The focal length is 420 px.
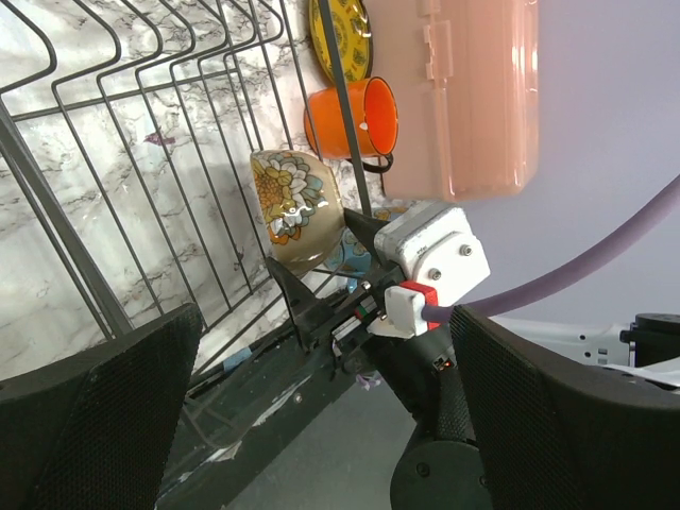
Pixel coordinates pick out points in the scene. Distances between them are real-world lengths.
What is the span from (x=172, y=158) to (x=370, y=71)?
37.0cm

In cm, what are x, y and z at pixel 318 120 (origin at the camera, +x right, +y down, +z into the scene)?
(-2.9, -16.4, 48.9)

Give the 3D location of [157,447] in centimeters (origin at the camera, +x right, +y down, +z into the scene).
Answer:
(-5.2, 5.3, 11.6)

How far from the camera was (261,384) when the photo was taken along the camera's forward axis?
0.45 metres

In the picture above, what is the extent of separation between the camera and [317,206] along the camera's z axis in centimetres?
32.2

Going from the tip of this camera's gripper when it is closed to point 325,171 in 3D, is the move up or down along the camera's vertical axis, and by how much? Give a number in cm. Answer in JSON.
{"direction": "up", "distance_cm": 9.0}

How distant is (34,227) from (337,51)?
25.2cm

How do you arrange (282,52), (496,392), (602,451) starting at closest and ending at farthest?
1. (602,451)
2. (496,392)
3. (282,52)

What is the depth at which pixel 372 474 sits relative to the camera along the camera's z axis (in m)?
0.69

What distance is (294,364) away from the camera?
0.50 metres

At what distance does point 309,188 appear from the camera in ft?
1.05

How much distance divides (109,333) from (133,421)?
0.23 m

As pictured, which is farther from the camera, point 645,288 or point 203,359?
point 645,288

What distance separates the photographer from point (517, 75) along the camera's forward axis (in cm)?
53.0

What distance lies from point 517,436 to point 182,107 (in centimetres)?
35.4

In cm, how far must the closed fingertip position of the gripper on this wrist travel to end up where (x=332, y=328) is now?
8.6

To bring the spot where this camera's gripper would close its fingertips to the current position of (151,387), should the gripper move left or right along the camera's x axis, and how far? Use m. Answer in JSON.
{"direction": "left", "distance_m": 0.046}

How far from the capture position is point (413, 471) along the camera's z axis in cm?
18.5

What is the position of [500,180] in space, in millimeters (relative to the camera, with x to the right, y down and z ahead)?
(218, -110, 572)

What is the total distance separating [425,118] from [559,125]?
280 millimetres

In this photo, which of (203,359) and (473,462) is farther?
(203,359)

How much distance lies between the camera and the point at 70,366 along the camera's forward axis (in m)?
0.09

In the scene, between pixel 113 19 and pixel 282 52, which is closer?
pixel 113 19

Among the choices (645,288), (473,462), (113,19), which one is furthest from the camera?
(645,288)

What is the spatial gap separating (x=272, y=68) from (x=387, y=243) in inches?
13.06

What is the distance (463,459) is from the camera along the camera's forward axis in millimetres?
175

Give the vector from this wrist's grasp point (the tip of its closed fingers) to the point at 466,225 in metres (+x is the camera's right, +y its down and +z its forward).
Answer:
(0.064, -0.035, 0.045)
